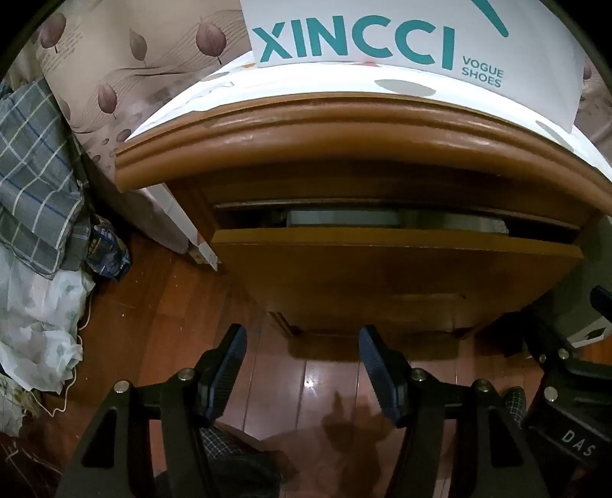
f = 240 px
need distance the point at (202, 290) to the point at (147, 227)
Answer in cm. About 28.8 centimeters
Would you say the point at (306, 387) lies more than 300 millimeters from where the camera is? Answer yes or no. Yes
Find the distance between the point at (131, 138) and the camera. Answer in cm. About 12.0 centimeters
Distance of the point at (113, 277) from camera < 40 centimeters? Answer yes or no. No
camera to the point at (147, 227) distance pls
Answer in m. About 0.633 meters
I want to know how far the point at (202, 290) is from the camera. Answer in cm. About 62.1 centimeters
